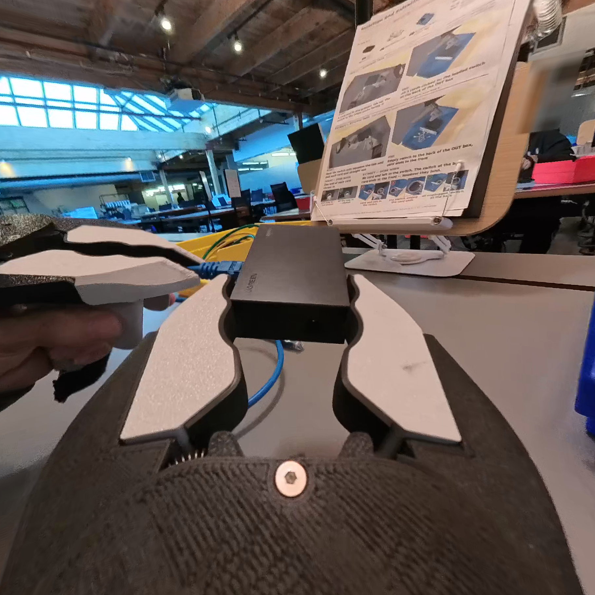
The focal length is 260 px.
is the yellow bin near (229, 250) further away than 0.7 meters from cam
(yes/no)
no
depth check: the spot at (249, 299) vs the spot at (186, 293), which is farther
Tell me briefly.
That would be the spot at (186, 293).
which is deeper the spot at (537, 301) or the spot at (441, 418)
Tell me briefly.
The spot at (537, 301) sits farther back.
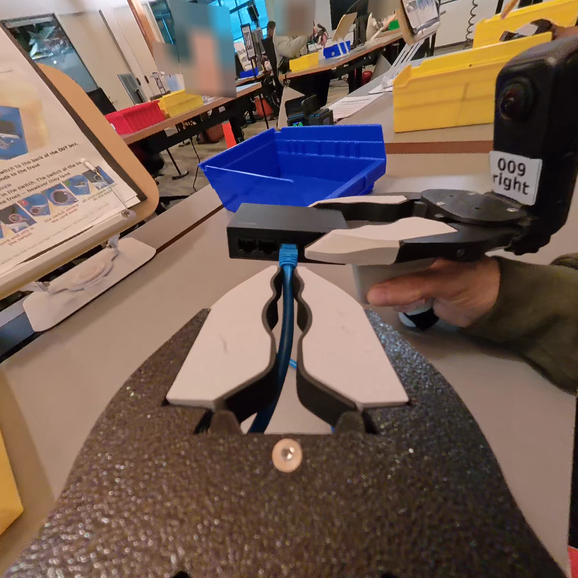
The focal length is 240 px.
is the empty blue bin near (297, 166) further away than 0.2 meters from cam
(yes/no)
yes
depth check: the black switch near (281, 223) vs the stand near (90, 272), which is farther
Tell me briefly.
That would be the stand.
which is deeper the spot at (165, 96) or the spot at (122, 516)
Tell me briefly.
The spot at (165, 96) sits farther back.
